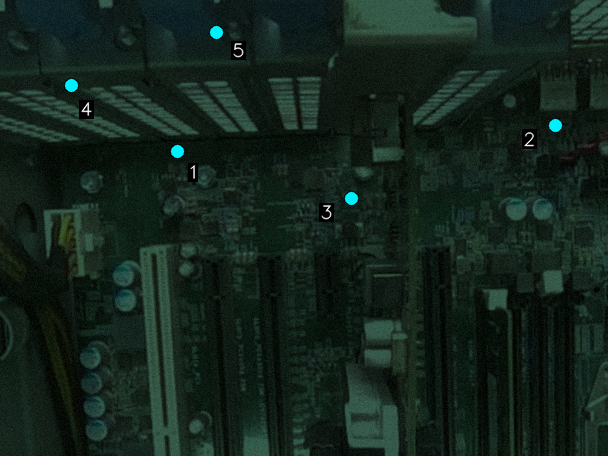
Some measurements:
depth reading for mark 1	228 mm.
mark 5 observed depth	118 mm.
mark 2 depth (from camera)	224 mm.
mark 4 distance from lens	131 mm.
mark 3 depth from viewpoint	227 mm.
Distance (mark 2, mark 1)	141 mm.
